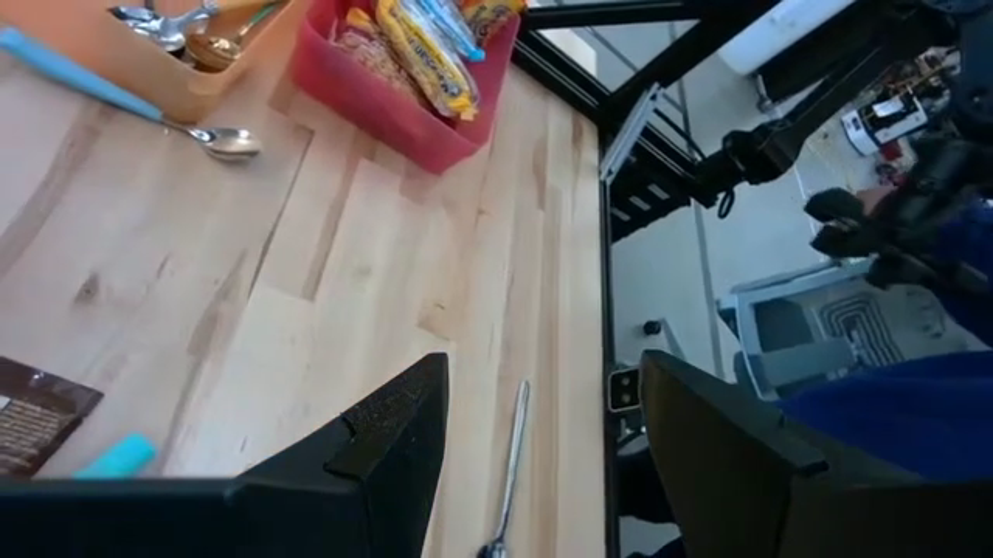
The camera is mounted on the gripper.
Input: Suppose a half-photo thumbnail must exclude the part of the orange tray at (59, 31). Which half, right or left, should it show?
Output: Right
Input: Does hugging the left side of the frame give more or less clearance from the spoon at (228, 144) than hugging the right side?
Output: Less
